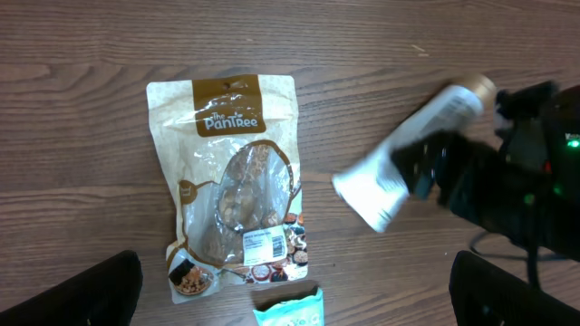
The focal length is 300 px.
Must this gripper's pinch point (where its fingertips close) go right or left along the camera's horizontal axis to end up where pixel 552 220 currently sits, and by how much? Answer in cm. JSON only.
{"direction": "right", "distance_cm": 18.2}

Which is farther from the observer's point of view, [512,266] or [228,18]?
[512,266]

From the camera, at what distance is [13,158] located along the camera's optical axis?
285 millimetres

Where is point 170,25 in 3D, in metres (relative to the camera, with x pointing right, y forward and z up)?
(-0.128, 0.309, 0.146)

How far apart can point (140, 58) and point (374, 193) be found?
0.294 meters

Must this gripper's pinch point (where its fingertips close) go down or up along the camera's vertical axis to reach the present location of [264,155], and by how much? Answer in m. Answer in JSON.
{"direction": "up", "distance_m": 0.043}

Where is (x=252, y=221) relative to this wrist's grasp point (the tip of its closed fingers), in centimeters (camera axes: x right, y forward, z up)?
(-4.0, 21.6, -2.7)

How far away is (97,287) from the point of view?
0.074 m

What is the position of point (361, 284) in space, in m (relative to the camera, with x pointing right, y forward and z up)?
(0.087, 0.365, -0.151)

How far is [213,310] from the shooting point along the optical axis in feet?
1.083

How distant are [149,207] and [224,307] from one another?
0.458ft

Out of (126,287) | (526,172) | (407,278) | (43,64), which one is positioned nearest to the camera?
(126,287)

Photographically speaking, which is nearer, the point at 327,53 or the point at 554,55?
the point at 327,53

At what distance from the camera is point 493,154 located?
25.5 cm

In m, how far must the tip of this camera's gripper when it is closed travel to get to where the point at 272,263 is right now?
0.239

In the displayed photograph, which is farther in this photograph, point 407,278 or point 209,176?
point 407,278

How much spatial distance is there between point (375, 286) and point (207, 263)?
21.0 centimetres

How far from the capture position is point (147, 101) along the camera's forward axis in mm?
307

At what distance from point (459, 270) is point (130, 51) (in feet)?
1.115

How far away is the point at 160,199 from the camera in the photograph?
1.031 feet

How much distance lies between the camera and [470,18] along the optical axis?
382mm

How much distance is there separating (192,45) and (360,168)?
9.16 inches

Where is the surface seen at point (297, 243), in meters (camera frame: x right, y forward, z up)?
(0.007, 0.331, -0.089)

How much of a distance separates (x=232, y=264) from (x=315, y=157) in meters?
0.150

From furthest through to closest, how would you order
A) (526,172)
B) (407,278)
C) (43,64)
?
(407,278) > (43,64) > (526,172)

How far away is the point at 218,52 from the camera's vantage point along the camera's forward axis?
320 millimetres

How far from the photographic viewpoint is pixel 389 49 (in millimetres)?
360
